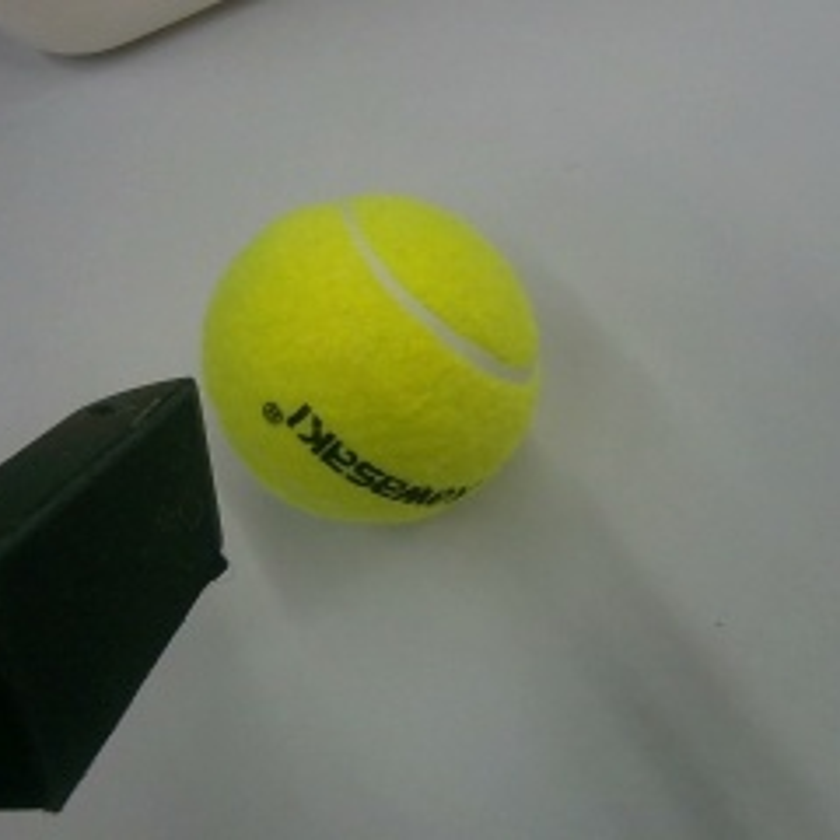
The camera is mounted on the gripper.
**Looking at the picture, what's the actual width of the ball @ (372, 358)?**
approximately 61 millimetres

